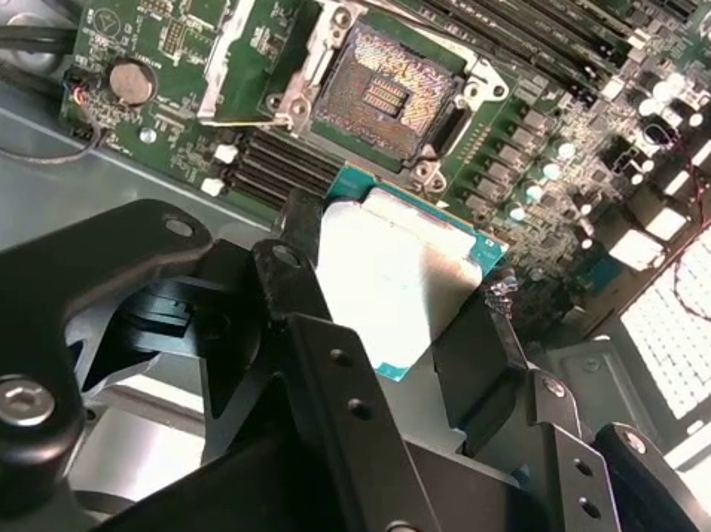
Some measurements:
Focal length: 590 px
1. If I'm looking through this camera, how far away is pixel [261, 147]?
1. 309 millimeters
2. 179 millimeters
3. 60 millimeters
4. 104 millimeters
1
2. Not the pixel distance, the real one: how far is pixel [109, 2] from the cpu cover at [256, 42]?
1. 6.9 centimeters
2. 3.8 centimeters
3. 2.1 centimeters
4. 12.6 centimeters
1
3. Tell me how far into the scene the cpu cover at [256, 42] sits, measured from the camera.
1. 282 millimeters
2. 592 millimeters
1
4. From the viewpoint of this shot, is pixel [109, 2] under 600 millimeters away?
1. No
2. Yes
2
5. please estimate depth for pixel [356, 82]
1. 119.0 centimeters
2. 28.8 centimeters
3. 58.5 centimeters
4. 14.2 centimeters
2
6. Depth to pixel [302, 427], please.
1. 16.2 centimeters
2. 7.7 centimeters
2
